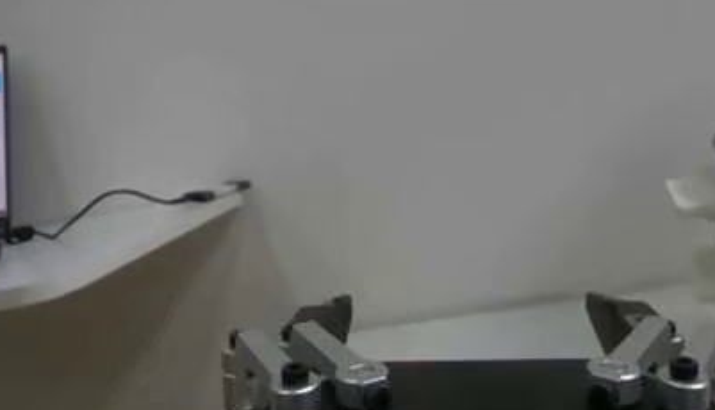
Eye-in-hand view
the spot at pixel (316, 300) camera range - 80cm
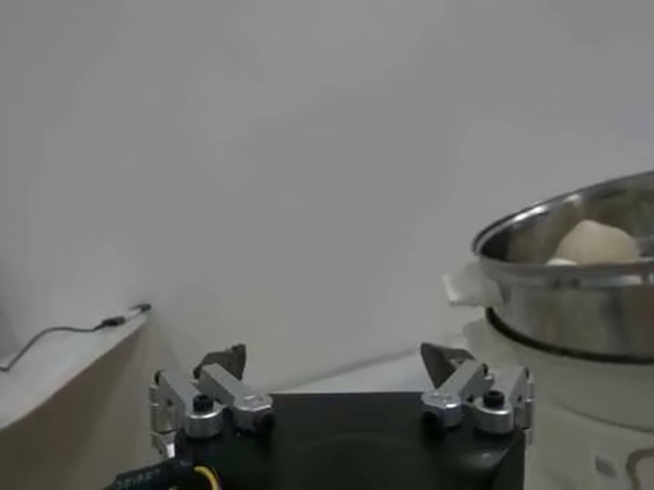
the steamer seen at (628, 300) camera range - 29cm
